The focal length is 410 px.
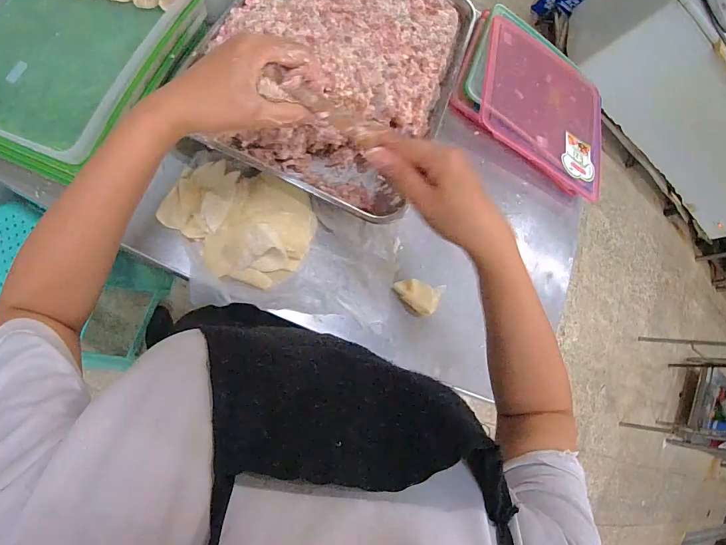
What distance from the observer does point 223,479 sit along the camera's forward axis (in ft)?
0.582

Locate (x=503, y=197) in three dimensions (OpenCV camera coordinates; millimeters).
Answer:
(230, -122, 635)

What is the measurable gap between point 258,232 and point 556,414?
1.274 ft

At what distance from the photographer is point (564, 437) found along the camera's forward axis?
13.40 inches

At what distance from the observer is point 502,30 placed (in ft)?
2.129

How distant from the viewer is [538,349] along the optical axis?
345 millimetres

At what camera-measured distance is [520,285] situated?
0.331 meters

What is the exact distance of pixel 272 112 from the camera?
0.269 metres

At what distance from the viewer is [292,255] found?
1.675ft

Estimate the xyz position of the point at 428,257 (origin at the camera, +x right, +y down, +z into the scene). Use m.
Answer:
(0.095, -0.022, 0.592)

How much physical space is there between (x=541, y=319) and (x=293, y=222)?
1.039ft

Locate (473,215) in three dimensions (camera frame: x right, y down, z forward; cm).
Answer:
(8.7, -4.4, 31.2)

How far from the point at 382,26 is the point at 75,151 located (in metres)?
0.454

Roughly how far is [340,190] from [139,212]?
265 mm

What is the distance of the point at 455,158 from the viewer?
1.011 ft

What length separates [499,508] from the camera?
0.223 metres

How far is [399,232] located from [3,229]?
0.765m

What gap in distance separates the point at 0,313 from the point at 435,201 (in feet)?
1.178
